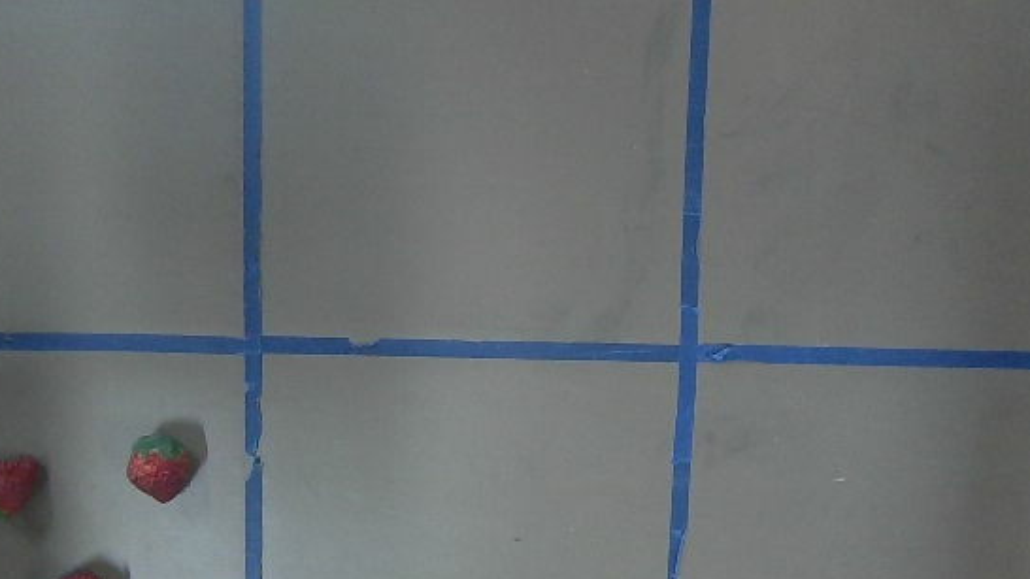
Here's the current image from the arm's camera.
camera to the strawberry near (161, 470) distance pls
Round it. 47 centimeters
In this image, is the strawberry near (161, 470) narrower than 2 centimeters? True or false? False
